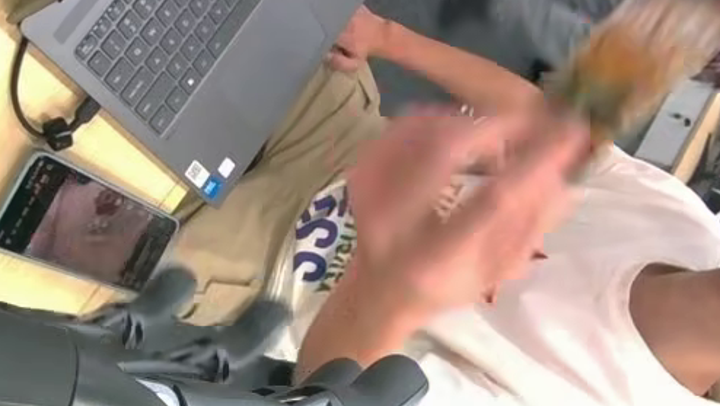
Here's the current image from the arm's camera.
Prompt: Find the distance between point [124, 288] and the camera. [cm] Roughly is fine.
Response: The depth is 51 centimeters.

Prompt: Point [621, 396] vs point [263, 32]: how much deeper into the scene is the first in cm? Roughly is fine.
Response: Point [621, 396] sits 8 centimeters further back.

Prompt: Tell me the distance from the viewpoint to point [599, 355]. [cm] Roughly is fine.
Response: Somewhere near 62 centimeters.

Prompt: If I drew a straight line from point [621, 396] to point [263, 32], how long would it be in cm? Roughly is fine.
Response: Around 47 centimeters, point to point.

Prompt: Of point [223, 8] and point [257, 128], which is a longer way from the camera?
Response: Point [257, 128] lies farther out.

